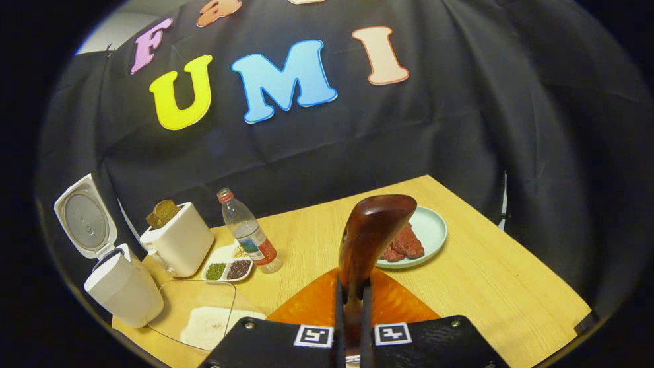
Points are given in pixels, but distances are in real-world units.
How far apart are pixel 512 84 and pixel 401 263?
0.696m

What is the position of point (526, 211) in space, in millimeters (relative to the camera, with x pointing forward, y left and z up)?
(481, -681, -118)

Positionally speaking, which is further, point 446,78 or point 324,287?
point 446,78

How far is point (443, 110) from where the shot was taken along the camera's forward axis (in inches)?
25.93

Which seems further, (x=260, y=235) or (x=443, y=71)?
(x=443, y=71)

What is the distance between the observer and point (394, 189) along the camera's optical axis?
62.9 centimetres

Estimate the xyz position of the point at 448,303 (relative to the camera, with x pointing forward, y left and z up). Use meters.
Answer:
(0.233, -0.175, -0.209)

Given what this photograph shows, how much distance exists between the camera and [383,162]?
0.781m

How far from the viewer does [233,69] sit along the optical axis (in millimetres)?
640

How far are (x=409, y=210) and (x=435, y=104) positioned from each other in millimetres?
776

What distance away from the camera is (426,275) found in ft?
1.002

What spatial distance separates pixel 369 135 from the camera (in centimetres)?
74.3

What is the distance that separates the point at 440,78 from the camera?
0.610 metres

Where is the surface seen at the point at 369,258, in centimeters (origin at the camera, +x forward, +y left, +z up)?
(9.4, -2.0, -4.1)

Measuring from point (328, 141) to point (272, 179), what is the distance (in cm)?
26.8

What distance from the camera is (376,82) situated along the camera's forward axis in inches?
26.47

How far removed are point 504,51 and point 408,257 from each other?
78.0 cm

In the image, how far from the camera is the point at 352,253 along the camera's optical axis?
0.094 meters

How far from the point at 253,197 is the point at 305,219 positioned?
1.029 ft

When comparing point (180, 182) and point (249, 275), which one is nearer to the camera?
point (249, 275)

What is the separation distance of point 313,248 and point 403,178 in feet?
1.651

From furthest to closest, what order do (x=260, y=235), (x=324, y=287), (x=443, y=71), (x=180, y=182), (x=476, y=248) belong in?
(x=180, y=182) → (x=443, y=71) → (x=260, y=235) → (x=476, y=248) → (x=324, y=287)

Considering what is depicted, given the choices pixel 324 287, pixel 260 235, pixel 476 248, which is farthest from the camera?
pixel 260 235
